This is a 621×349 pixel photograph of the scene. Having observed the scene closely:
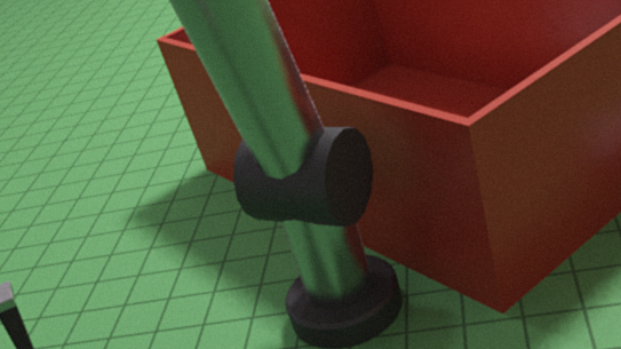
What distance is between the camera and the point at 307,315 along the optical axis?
82.7 centimetres

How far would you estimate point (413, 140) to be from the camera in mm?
772

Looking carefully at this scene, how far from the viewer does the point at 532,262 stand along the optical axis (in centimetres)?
80.9

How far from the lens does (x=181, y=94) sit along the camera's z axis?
3.878ft

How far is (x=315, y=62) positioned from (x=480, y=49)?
27.4 cm

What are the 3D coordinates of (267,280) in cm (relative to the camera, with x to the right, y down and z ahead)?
(-5.2, 12.8, 96.0)

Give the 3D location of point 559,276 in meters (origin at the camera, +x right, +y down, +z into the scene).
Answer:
(0.262, 0.107, 0.826)

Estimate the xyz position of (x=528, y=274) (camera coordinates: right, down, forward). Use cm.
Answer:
(22.5, 10.2, 81.0)

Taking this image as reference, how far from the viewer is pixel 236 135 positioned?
110.1cm

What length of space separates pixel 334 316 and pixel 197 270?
0.267 meters

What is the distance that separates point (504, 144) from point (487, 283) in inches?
5.92

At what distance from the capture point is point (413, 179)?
0.807 metres

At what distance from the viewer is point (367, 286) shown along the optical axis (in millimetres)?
831

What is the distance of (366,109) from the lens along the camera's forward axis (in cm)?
81.1

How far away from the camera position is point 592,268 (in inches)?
32.38
